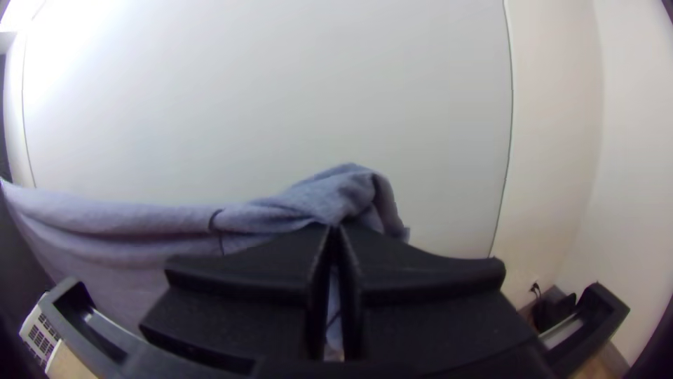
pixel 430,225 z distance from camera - 24.3 inches
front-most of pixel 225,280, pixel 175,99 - Pixel 225,280
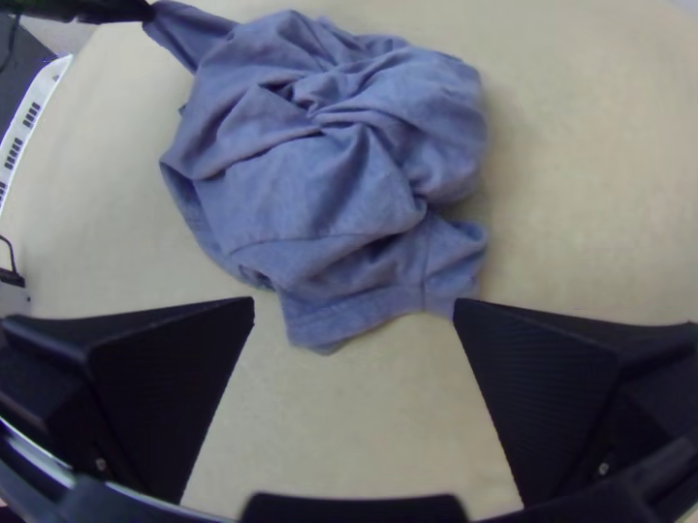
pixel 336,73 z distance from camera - 6.5 inches
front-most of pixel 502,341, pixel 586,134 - Pixel 502,341
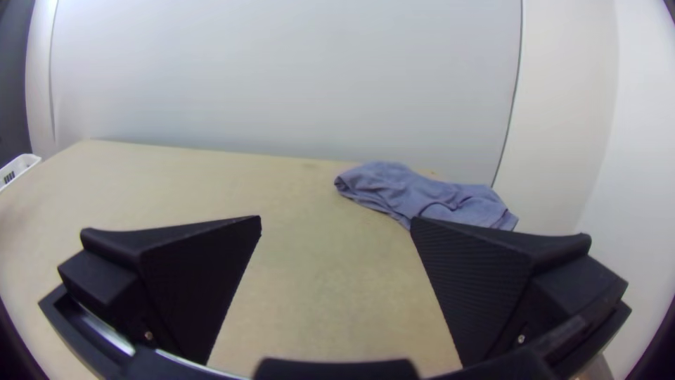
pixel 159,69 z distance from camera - 19.6 inches
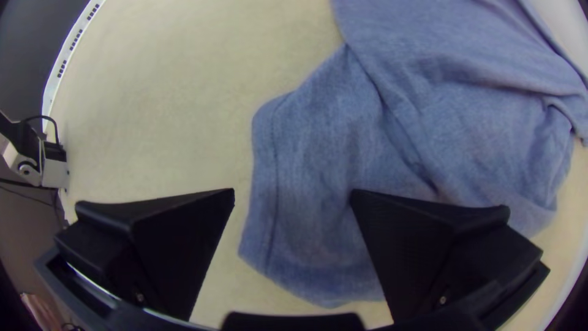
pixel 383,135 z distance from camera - 4.5 inches
